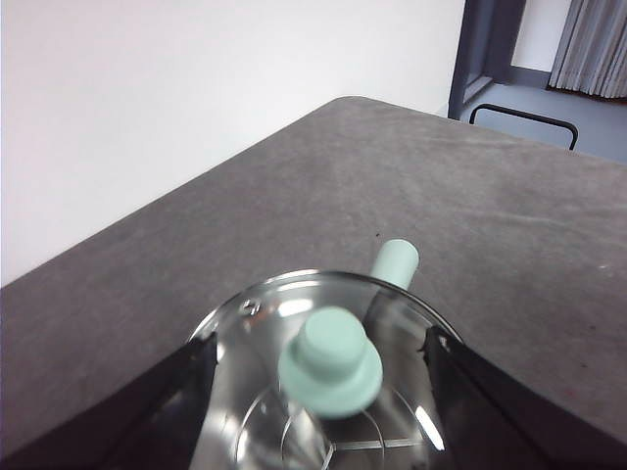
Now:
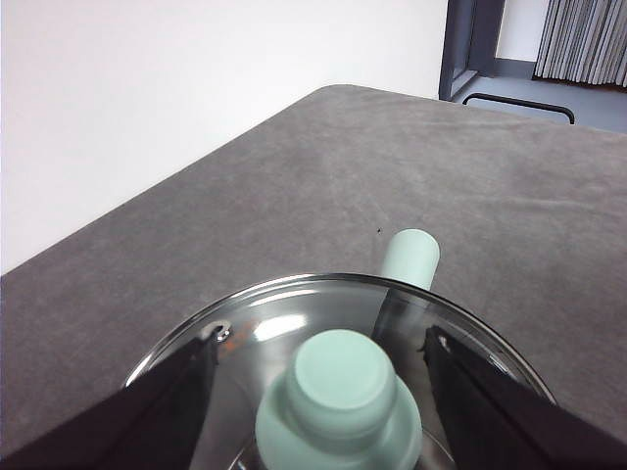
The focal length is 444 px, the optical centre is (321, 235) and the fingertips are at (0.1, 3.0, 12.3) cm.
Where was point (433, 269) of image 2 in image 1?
[412, 273]
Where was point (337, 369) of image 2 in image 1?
[330, 332]
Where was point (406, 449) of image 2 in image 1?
[369, 383]
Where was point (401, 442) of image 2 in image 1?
[366, 378]
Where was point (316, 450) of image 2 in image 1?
[316, 380]
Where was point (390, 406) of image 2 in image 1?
[361, 357]
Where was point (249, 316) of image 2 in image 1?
[272, 299]
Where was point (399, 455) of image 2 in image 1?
[364, 386]
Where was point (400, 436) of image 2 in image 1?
[366, 375]
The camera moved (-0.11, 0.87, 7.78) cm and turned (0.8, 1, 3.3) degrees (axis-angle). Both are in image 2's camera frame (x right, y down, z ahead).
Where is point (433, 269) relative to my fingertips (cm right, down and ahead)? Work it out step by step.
Same point in image 1: (412, 273)
Lens distortion: small
Without the rotation = (412, 273) rotated by (-0.8, -1, -3.3) degrees = (406, 274)
Shift in x = 406 - 433 = -27 px
Pixels from centre = 406 - 321 = 85 px
Depth = (focal length * move right - pixels from centre * move ahead) / shift = (444 * (-0.11) - 85 * 7.78) / (-27) = (-48.84 - 661.3) / (-27) = -710.14 / (-27) = 26.3 cm
Right of the camera = (x - centre x) * depth / focal length = (433 - 321) * 26.3 / 444 = 6.6 cm
Down from the camera = (y - centre y) * depth / focal length = (269 - 235) * 26.3 / 444 = 2.0 cm
Offset = (right, down, depth) - fingertips = (6.6, 2.0, 26.3) - (0.1, 3.0, 12.3) = (6.5, -1.0, 14.0) cm
Between the fingers? no
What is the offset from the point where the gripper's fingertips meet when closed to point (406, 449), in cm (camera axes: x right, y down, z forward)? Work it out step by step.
Same point in image 1: (369, 383)
Lens distortion: small
Without the rotation = (369, 383) rotated by (-0.8, -1, -3.3) degrees = (370, 387)
Shift in y = 387 - 449 = -62 px
Pixels from centre = 387 - 235 = 152 px
Depth = (focal length * move down - pixels from centre * move ahead) / shift = (444 * 0.87 - 152 * 7.78) / (-62) = (386.28 - 1182.56) / (-62) = -796.28 / (-62) = 12.8 cm
Right of the camera = (x - centre x) * depth / focal length = (406 - 321) * 12.8 / 444 = 2.5 cm
Down from the camera = (y - centre y) * depth / focal length = (449 - 235) * 12.8 / 444 = 6.2 cm
Offset = (right, down, depth) - fingertips = (2.5, 6.2, 12.8) - (0.1, 3.0, 12.3) = (2.4, 3.2, 0.5) cm
Between the fingers? no
